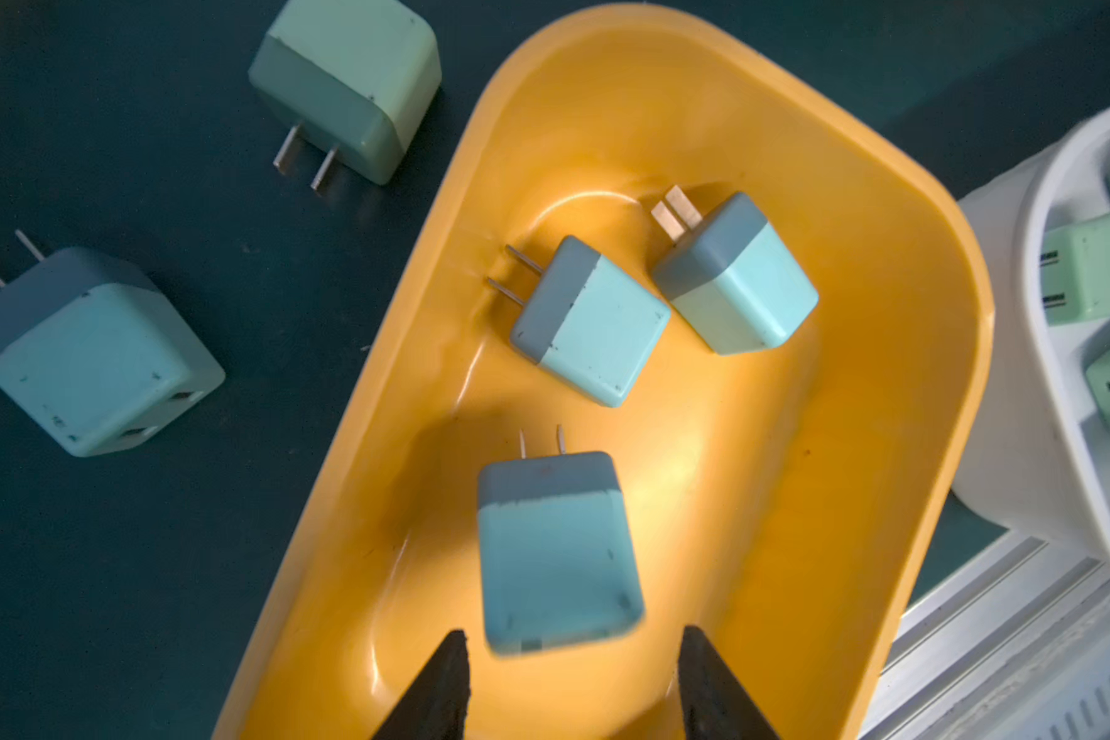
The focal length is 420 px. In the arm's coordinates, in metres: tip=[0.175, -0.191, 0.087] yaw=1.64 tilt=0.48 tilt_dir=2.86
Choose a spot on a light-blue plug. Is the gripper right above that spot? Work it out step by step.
Light-blue plug: pixel (553, 547)
Where the gripper would land: (574, 621)
Offset right in the picture ≈ -0.004 m
Offset up in the picture ≈ 0.013 m
Picture right, in the arm's axes = (cos(yaw), sin(yaw)) = (cos(1.64), sin(1.64)) = (-0.069, 0.998)
Picture up, in the arm's axes = (-sin(yaw), cos(yaw)) = (-0.998, -0.069)
Move = offset right × picture right + offset up × picture up = -0.004 × (-0.069, 0.998) + 0.013 × (-0.998, -0.069) = (-0.013, -0.005) m
Target = tip + move = (0.175, -0.191) + (-0.013, -0.005) = (0.162, -0.196) m
Distance to move = √((-0.013)² + (-0.005)²) = 0.014 m
Lined up (within 0.02 m)? 0.014 < 0.02, so yes
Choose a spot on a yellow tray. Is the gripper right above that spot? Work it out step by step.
Yellow tray: pixel (893, 313)
Where the gripper would land: (574, 621)
Offset right in the picture ≈ 0.117 m
Offset up in the picture ≈ 0.073 m
Picture right, in the arm's axes = (cos(yaw), sin(yaw)) = (cos(1.64), sin(1.64)) = (-0.069, 0.998)
Picture up, in the arm's axes = (-sin(yaw), cos(yaw)) = (-0.998, -0.069)
Move = offset right × picture right + offset up × picture up = 0.117 × (-0.069, 0.998) + 0.073 × (-0.998, -0.069) = (-0.081, 0.112) m
Target = tip + move = (0.175, -0.191) + (-0.081, 0.112) = (0.094, -0.079) m
Distance to move = √((-0.081)² + 0.112²) = 0.138 m
Lined up (within 0.02 m)? 0.138 ≥ 0.02, so no
